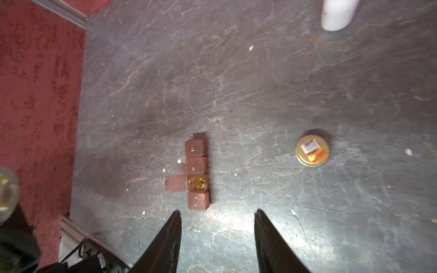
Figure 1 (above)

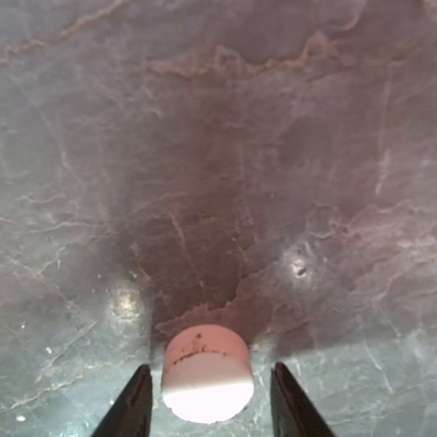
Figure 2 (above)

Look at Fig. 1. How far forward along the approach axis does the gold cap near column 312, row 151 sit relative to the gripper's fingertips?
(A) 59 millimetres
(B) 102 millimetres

B

